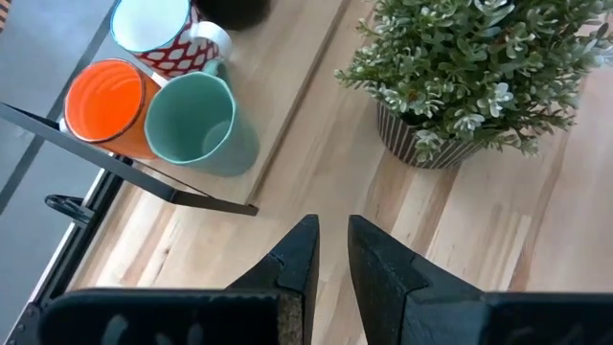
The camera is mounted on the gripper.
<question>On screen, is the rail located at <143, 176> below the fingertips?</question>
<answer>no</answer>
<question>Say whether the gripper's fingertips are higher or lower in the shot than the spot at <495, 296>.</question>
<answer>higher</answer>
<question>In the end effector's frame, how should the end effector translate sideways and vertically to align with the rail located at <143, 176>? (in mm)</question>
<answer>132 mm to the left, 23 mm down</answer>
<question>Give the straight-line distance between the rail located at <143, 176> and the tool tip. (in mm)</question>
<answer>176 mm</answer>
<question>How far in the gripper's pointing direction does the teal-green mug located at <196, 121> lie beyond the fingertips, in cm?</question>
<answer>24.2 cm</answer>
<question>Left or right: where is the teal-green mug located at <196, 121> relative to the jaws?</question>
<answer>left</answer>
